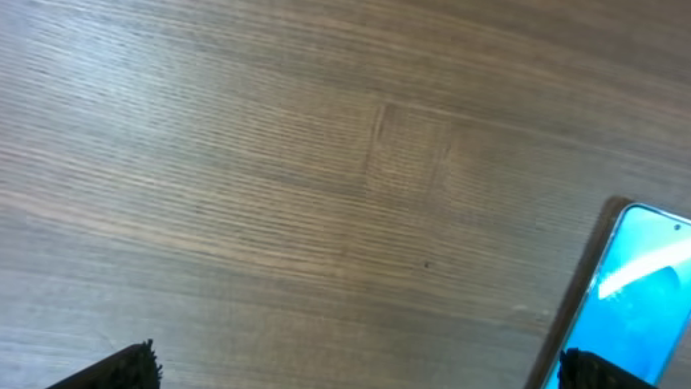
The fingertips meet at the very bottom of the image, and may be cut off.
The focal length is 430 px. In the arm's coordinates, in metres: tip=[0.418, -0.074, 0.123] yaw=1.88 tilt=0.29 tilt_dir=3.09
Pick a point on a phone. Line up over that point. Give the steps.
Phone: at (665, 250)
Where the gripper would land: (338, 235)
Gap right in the picture ≈ 0.185 m
Gap up in the picture ≈ -0.010 m
Picture right, in the arm's axes = (cos(yaw), sin(yaw)) = (cos(1.88), sin(1.88)) = (-0.304, 0.953)
Picture up, in the arm's axes = (-sin(yaw), cos(yaw)) = (-0.953, -0.304)
Move = gap right × picture right + gap up × picture up = 0.185 × (-0.304, 0.953) + (-0.010) × (-0.953, -0.304) = (-0.047, 0.179) m
Target = tip + move = (0.418, -0.074) + (-0.047, 0.179) = (0.371, 0.105) m
Distance to move = √((-0.047)² + 0.179²) = 0.185 m
Already lined up (within 0.02 m)? 0.185 ≥ 0.02, so no
